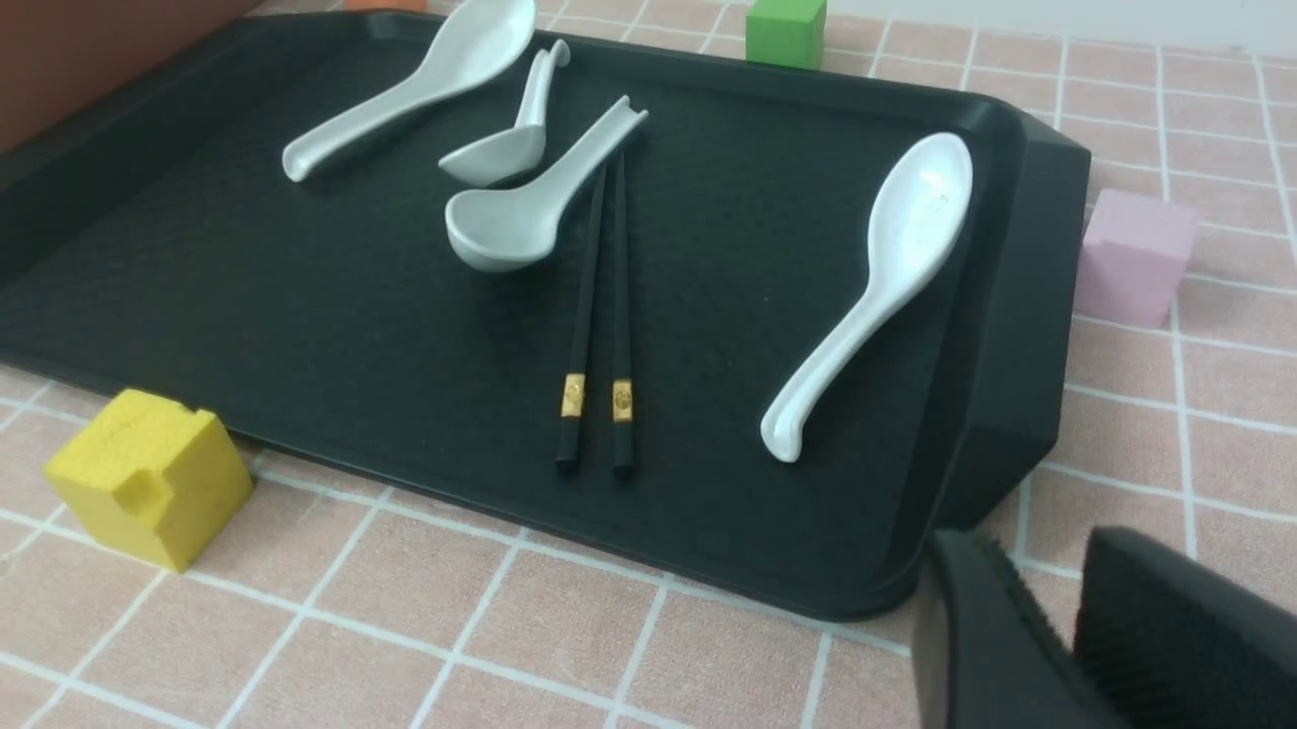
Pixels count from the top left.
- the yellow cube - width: 5.4 centimetres
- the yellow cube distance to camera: 26.6 centimetres
